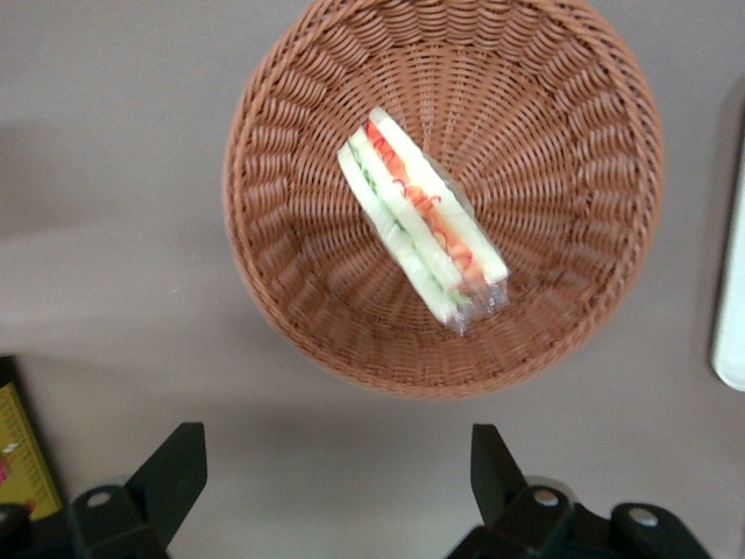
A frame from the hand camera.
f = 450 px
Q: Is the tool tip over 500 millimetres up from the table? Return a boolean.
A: false
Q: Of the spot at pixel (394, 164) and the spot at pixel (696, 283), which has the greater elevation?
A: the spot at pixel (394, 164)
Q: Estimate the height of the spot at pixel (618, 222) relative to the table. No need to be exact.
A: 43 millimetres
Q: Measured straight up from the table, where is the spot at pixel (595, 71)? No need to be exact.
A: 50 millimetres
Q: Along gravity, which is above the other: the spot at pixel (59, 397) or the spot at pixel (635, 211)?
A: the spot at pixel (635, 211)
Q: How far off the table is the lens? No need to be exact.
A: 359 millimetres
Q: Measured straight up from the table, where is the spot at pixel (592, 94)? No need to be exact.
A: 38 millimetres
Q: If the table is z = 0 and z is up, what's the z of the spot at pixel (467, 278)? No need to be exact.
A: 125 millimetres
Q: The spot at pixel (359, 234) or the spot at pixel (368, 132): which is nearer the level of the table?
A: the spot at pixel (359, 234)
